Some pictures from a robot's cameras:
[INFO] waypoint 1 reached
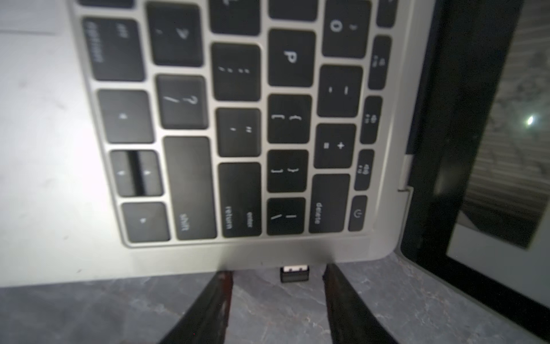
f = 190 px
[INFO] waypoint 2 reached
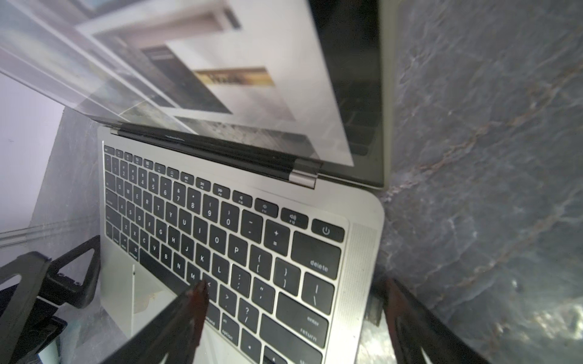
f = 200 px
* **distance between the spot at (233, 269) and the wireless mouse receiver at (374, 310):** 86 millimetres
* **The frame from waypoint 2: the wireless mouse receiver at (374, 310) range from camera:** 100 millimetres
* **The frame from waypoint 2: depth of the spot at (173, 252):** 170 millimetres
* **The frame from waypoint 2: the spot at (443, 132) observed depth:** 81 millimetres
